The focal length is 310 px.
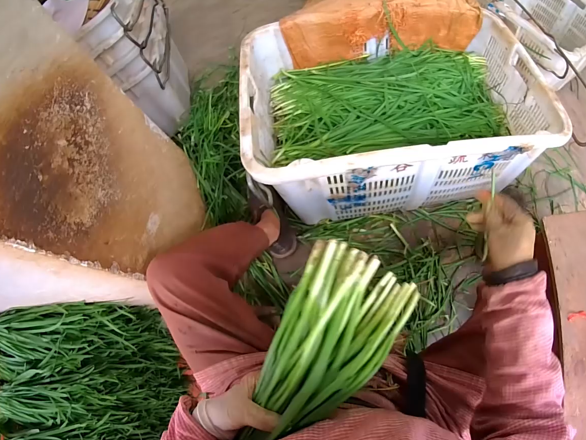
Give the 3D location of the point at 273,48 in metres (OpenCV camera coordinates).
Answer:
(-0.064, -0.456, 0.737)

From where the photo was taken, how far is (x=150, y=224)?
566 millimetres

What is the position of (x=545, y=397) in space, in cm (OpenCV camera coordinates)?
(27.1, 18.7, 21.0)

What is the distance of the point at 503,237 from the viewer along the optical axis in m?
0.291

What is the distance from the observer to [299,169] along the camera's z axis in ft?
1.663

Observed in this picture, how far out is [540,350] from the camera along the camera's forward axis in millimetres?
233

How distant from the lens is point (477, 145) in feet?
1.571

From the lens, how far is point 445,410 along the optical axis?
0.342 m

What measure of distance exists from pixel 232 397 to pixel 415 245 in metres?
0.655

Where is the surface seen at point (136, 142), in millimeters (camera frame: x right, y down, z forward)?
(-332, -169, 584)

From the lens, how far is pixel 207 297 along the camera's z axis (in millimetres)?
456

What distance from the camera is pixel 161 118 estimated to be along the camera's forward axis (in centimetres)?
89.5

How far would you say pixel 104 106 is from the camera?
1.576 ft

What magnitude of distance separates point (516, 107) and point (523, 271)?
600 millimetres

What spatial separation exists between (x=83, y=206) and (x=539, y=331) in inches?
24.19

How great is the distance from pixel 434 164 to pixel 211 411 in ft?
1.768
